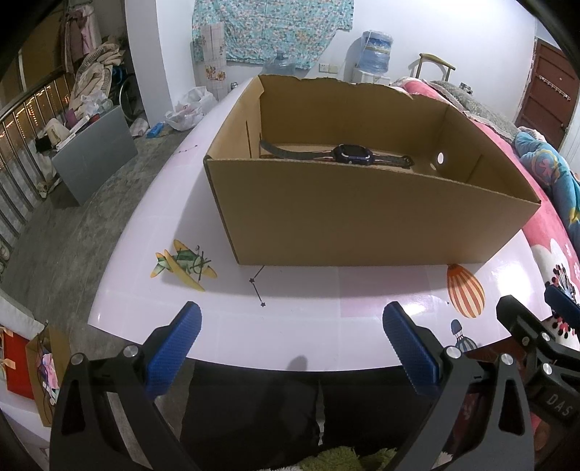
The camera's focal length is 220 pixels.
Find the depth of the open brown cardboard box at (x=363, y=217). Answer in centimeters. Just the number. 14.6
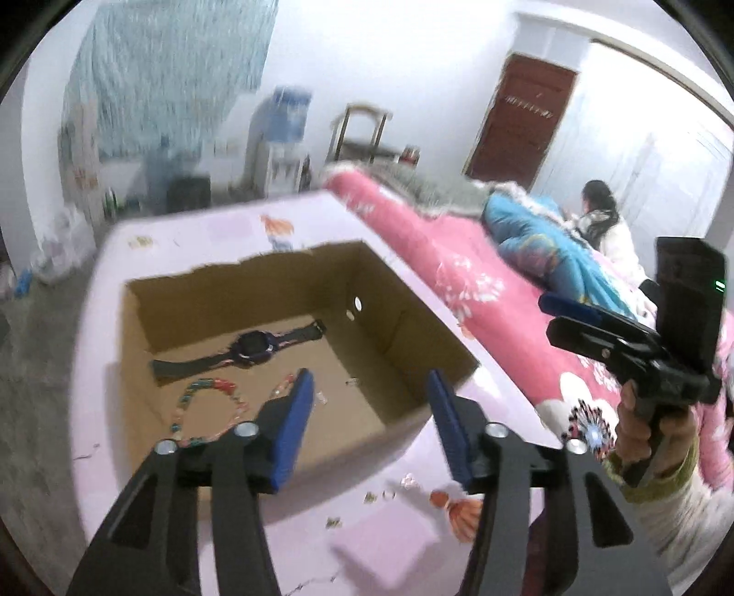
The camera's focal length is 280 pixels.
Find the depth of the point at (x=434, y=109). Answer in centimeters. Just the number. 199.5
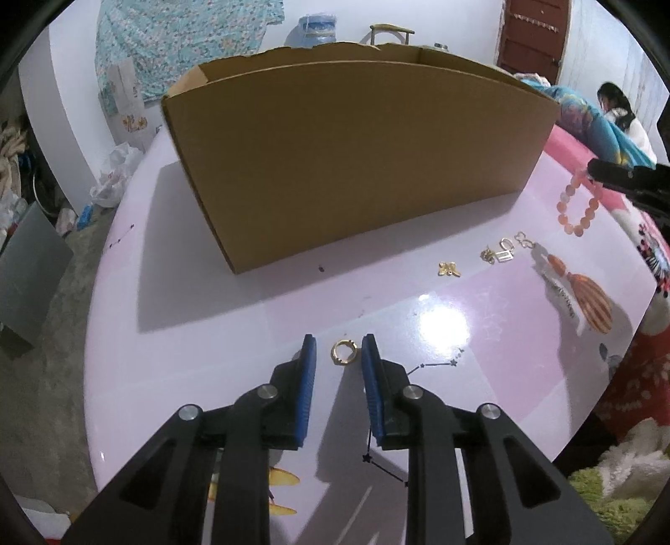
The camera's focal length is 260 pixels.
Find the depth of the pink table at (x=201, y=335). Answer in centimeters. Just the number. 13.2
